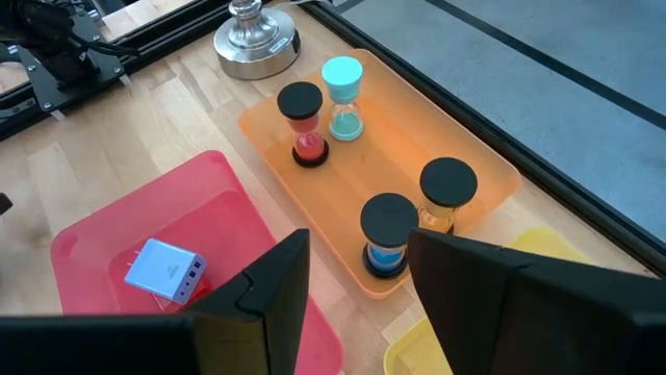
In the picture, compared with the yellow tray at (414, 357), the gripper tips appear higher.
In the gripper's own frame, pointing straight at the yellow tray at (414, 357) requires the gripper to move down.
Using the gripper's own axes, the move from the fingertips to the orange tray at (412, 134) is 0.092 m right, 0.034 m down and 0.333 m forward.
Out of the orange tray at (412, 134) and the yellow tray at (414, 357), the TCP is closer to the yellow tray.
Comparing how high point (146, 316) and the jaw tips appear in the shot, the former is lower.
